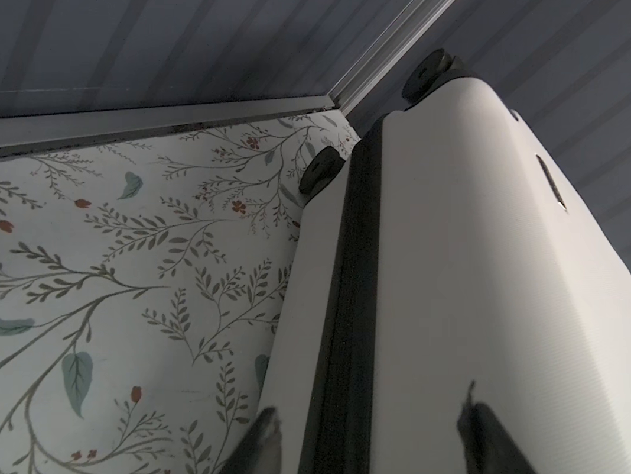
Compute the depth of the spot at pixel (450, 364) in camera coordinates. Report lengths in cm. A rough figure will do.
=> 16 cm.
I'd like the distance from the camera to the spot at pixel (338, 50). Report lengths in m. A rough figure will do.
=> 0.56 m.
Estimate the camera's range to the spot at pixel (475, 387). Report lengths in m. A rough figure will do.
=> 0.15 m.
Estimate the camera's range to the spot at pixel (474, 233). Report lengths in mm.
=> 189 mm.
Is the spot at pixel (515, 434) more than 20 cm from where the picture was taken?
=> Nope.
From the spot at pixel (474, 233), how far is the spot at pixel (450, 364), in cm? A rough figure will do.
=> 6 cm.
